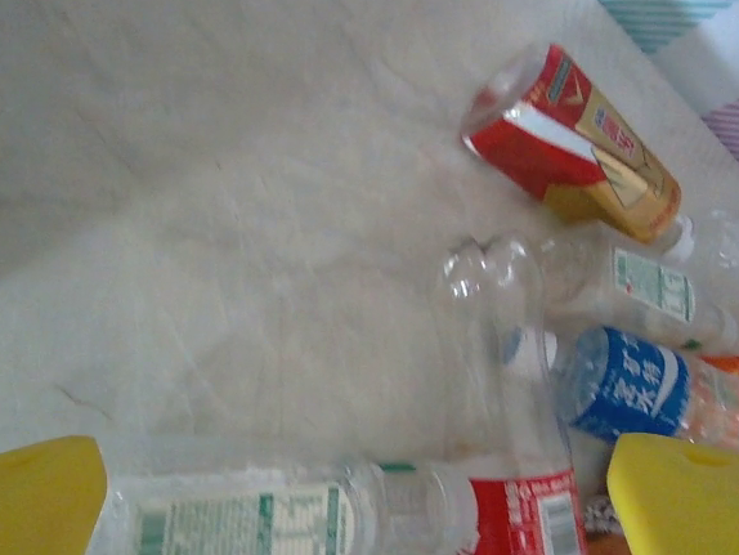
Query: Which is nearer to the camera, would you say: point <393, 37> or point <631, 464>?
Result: point <631, 464>
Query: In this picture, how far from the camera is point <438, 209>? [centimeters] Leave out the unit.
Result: 31.2
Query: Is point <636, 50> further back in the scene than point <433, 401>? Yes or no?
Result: Yes
